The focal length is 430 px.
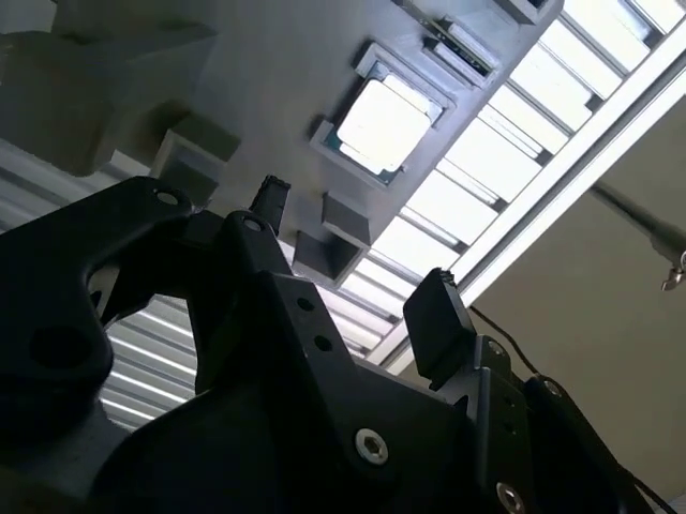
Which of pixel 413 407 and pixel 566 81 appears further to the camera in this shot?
pixel 566 81

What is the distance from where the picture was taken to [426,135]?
0.250m

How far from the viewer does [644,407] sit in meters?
1.657

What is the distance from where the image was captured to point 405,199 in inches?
10.81

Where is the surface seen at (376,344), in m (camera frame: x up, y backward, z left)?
(-0.073, -0.350, -0.028)

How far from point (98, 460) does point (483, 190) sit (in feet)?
0.879

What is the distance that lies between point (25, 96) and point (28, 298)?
7.5cm

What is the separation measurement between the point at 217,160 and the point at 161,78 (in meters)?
0.057

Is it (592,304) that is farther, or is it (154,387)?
(592,304)

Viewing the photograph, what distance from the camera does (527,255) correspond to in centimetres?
127.0

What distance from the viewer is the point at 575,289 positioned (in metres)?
1.338

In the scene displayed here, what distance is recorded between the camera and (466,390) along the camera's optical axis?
0.329 feet

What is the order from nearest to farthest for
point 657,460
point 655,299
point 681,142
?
1. point 681,142
2. point 655,299
3. point 657,460

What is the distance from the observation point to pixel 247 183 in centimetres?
26.8

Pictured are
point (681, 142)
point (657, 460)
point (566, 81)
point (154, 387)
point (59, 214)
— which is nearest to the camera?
point (59, 214)

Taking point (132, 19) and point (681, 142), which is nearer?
point (132, 19)

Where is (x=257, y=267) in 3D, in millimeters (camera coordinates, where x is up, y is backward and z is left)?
(-2, -92, 18)

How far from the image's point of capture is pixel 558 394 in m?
0.109

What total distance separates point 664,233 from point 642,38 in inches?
10.82

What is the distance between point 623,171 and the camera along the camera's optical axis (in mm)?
1149

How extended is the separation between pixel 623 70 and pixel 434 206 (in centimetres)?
13.1

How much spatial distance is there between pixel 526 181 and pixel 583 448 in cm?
21.7

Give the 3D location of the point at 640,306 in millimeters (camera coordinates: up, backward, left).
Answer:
(-166, -1377, -979)
